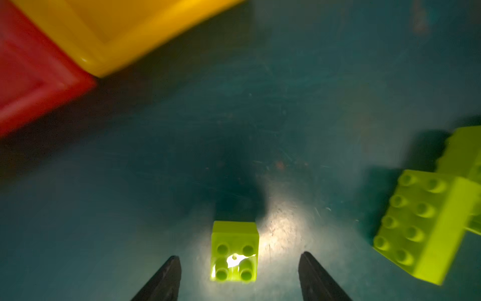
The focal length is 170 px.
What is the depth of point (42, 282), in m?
0.12
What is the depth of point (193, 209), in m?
0.12
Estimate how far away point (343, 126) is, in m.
0.12
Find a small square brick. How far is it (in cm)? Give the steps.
Position in the image: (234, 234)
Edge pixels: (211, 250), (258, 252)
Size in the image = √((258 - 211)² + (252 - 250)²) = 47 px
Actual size ≈ 2.9 cm
Depth = focal length × actual size / size in the image = 170 × 2.9 / 47 = 10.5 cm
